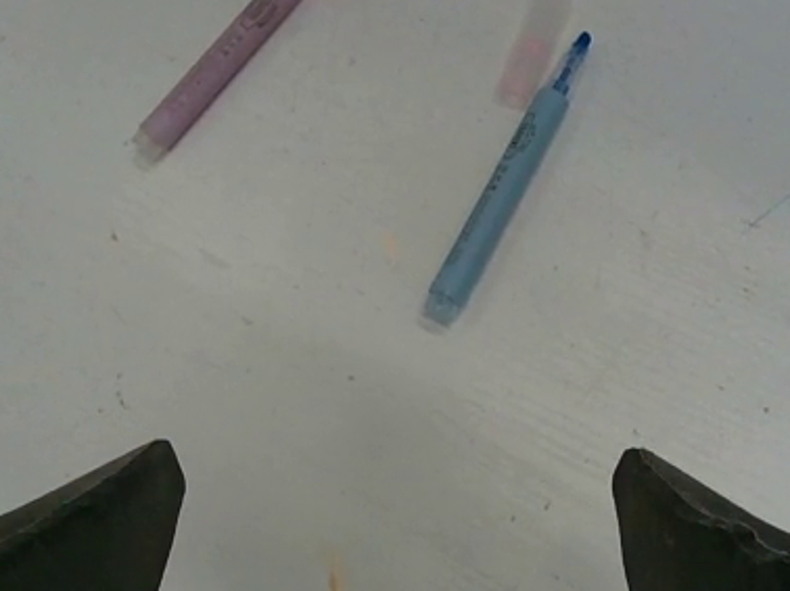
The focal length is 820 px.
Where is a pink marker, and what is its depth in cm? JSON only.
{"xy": [272, 5], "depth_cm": 27.7}
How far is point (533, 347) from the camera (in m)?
0.249
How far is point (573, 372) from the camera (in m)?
0.246
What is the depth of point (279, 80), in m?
0.280
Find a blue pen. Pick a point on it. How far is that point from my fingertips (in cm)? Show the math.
Where the fingertips would meet: pixel (394, 469), depth: about 14.9 cm
Blue pen: pixel (467, 259), depth: about 24.8 cm
Forward = object depth - fingertip depth = 24.8 - 14.9 = 9.9 cm
Right of the fingertips: about 1.8 cm
Down from the fingertips: about -5.2 cm
Distance = sqrt(forward^2 + right^2 + down^2) = sqrt(9.9^2 + 1.8^2 + (-5.2)^2) = 11.3 cm
